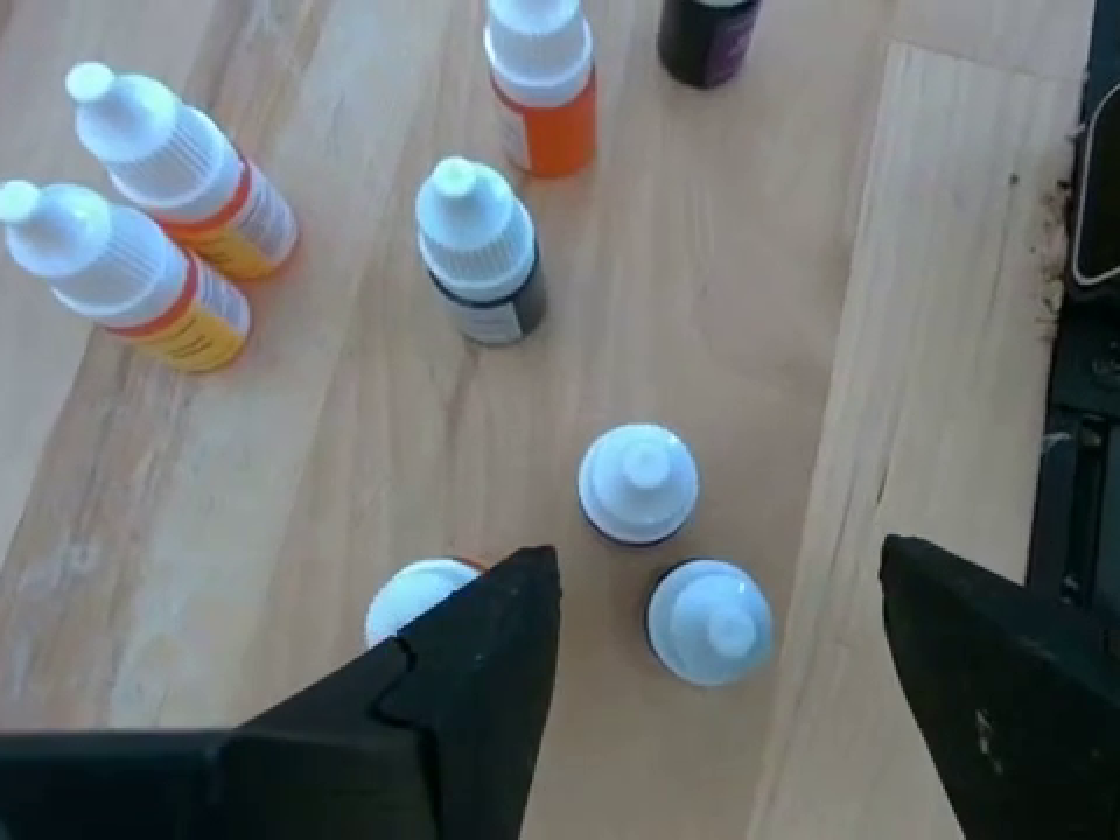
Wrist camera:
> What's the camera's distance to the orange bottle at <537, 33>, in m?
0.117 metres
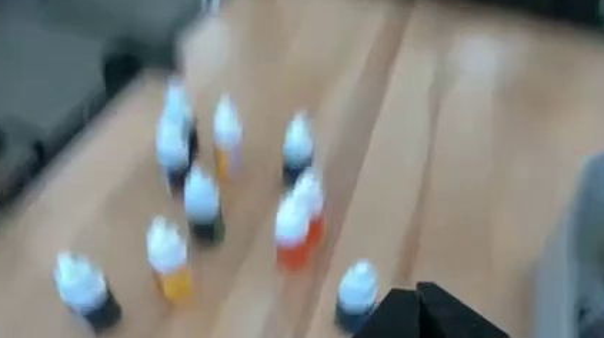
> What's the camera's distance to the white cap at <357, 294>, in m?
0.214 metres
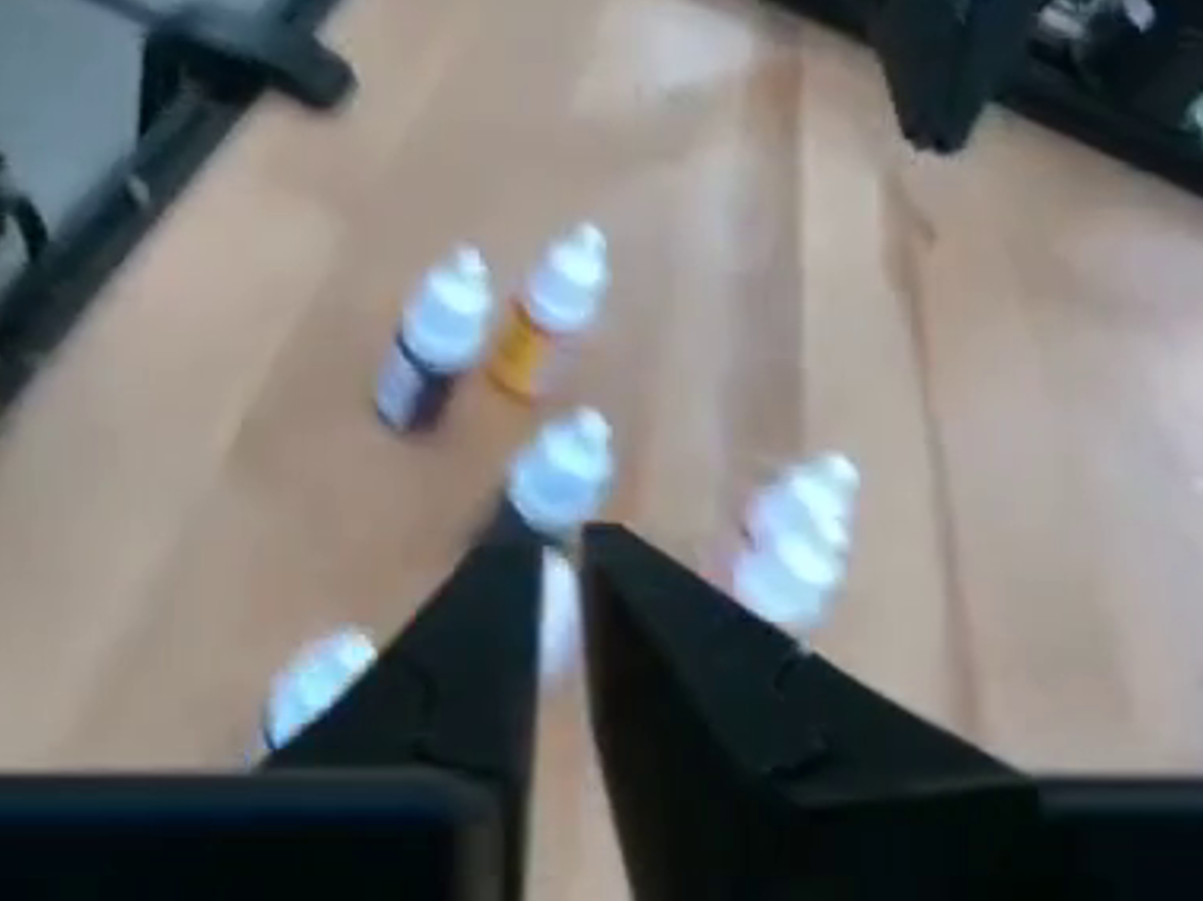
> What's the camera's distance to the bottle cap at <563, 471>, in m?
0.199 metres
